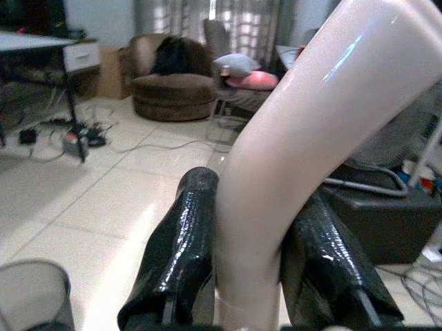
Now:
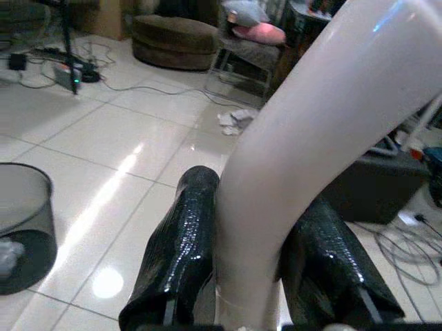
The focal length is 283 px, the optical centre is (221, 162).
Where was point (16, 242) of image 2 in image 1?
out of view
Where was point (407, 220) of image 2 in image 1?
[431, 256]
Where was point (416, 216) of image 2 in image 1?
[439, 250]
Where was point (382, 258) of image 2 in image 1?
[414, 304]
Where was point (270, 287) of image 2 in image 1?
on the gripper
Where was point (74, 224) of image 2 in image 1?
[91, 308]
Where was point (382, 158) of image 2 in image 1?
[394, 199]
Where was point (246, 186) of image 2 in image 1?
moved
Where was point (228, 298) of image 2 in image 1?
moved
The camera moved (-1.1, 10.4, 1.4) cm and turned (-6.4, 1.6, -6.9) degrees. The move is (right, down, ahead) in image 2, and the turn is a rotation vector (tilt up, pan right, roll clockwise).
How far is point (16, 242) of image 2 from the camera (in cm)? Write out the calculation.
In image 1: out of view, so can't triangulate
Depth ≈ 72.7 cm
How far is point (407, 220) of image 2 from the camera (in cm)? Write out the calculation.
In image 1: (431, 256)
Lens distortion: small
Corrected for the turn = (431, 256) rotated by (6.4, -1.6, 6.9) degrees = (402, 243)
Disparity in y = 243 − 220 = 23 px
Pixels from centre = 243 − 162 = 81 px
Depth = (focal length × move down − pixels from centre × move ahead) ÷ disparity = (283 × 10.4 − 81 × 1.4) ÷ 23 = (2943.2 − 113.4) ÷ 23 = 2829.8 ÷ 23 = 123.0 cm
